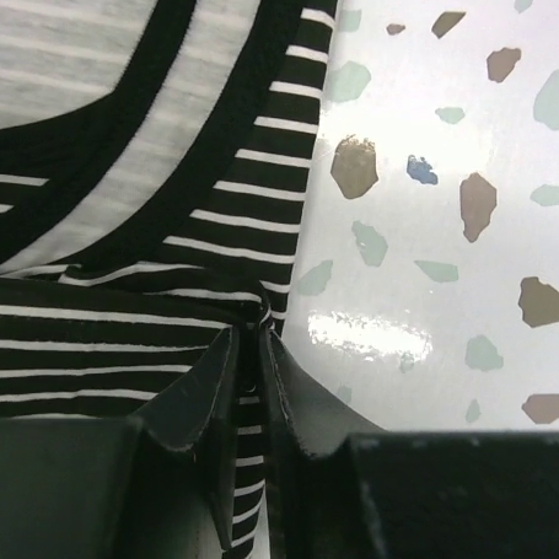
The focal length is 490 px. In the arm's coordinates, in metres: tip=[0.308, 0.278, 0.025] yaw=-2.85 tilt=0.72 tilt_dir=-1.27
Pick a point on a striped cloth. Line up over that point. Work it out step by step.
Striped cloth: pixel (96, 337)
Going straight down, the gripper lands at: (248, 340)
Error right in the image ≈ -0.045 m
Error up in the image ≈ 0.002 m
Image right, in the arm's axes = (cos(yaw), sin(yaw)) = (cos(-2.85), sin(-2.85)) = (-0.958, -0.287)
Image up, in the arm's axes = (-sin(yaw), cos(yaw)) = (0.287, -0.958)
Move = error right * image right + error up * image up = -0.045 * (-0.958, -0.287) + 0.002 * (0.287, -0.958) = (0.044, 0.011) m
Target = tip + move = (0.308, 0.278) + (0.044, 0.011) = (0.352, 0.289) m
Length of the move = sqrt(0.044^2 + 0.011^2) = 0.045 m
Lined up before the move (within 0.02 m)? 0.045 >= 0.02, so no
